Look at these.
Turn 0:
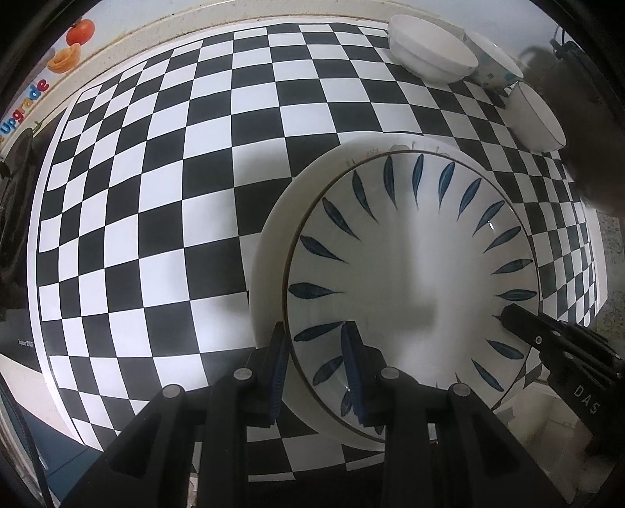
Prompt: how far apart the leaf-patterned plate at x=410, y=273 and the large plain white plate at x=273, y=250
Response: That's roughly 9.2 centimeters.

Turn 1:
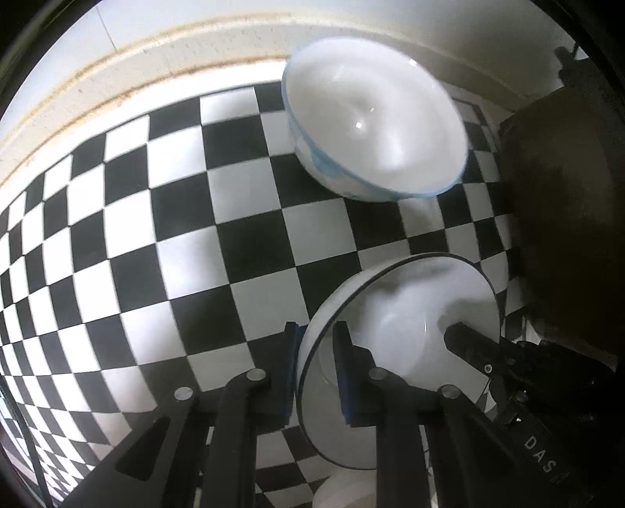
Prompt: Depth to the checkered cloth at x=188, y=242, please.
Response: Looks like 15.6 centimeters.

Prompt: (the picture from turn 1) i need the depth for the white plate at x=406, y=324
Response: That's 14.6 centimeters.

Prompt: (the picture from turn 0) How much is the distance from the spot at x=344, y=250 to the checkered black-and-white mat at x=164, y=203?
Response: Around 14.6 centimeters, point to point.

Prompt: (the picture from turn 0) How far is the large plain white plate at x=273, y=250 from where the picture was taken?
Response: Looks like 11.8 centimeters.

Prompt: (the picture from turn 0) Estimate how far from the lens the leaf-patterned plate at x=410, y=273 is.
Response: 15.0 centimeters from the camera.

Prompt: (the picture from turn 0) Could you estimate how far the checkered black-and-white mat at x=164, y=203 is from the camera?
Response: Depth: 16.1 centimeters.

